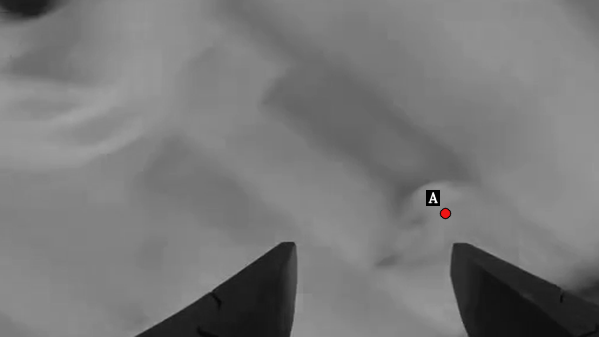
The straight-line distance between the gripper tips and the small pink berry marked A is 4.5 cm.
